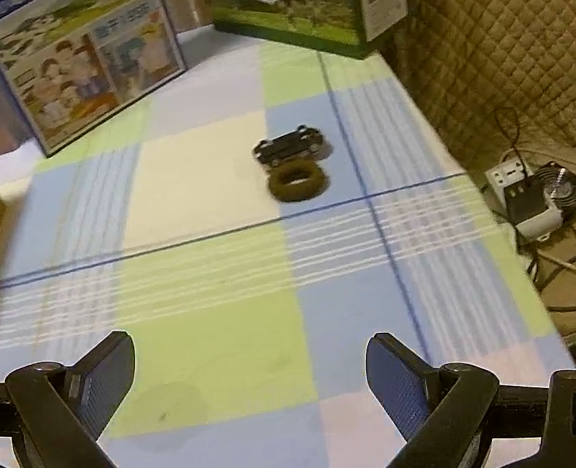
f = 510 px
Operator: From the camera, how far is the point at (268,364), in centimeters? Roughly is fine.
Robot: 35 centimeters
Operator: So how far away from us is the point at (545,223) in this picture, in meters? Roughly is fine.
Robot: 0.72 meters
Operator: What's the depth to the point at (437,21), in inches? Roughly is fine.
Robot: 29 inches
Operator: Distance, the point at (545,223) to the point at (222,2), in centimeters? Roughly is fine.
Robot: 58 centimeters
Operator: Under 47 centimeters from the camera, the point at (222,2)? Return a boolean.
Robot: False
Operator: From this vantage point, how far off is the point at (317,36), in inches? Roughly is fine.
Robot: 24 inches
